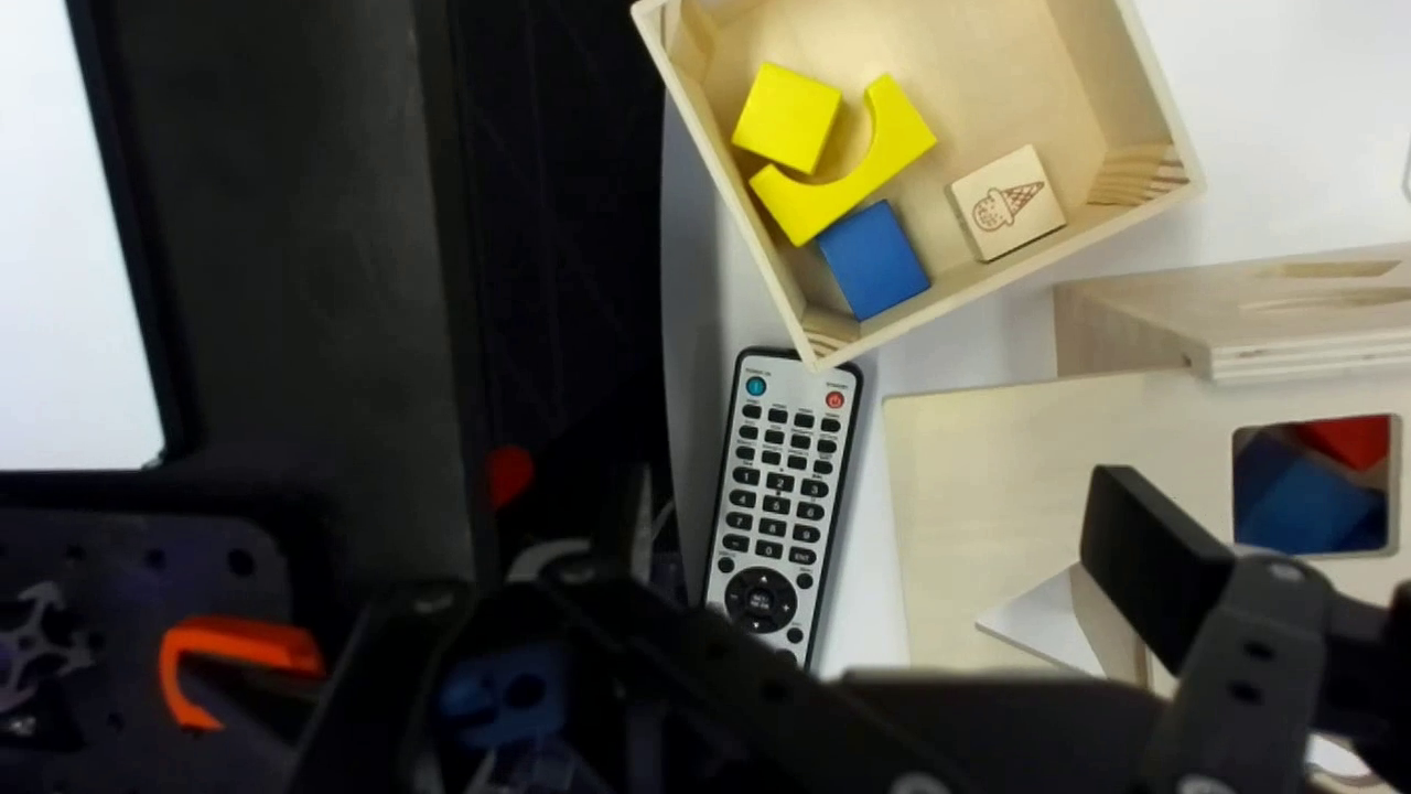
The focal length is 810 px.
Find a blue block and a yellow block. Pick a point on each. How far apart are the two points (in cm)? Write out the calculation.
Blue block: pixel (874, 260), depth: about 30.4 cm
Yellow block: pixel (789, 117), depth: about 28.4 cm
Offset across the image: about 5.8 cm
Depth offset = 30.4 - 28.4 = 2.0 cm
Distance = sqrt(offset across the image^2 + depth offset^2) = sqrt(5.8^2 + 2.0^2) = 6.1 cm
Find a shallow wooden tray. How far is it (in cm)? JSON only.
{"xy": [1055, 248], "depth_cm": 25.6}
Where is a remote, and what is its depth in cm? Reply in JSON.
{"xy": [777, 496], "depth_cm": 32.8}
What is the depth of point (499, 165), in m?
1.13
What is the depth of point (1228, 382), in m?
0.18
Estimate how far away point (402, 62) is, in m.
0.19
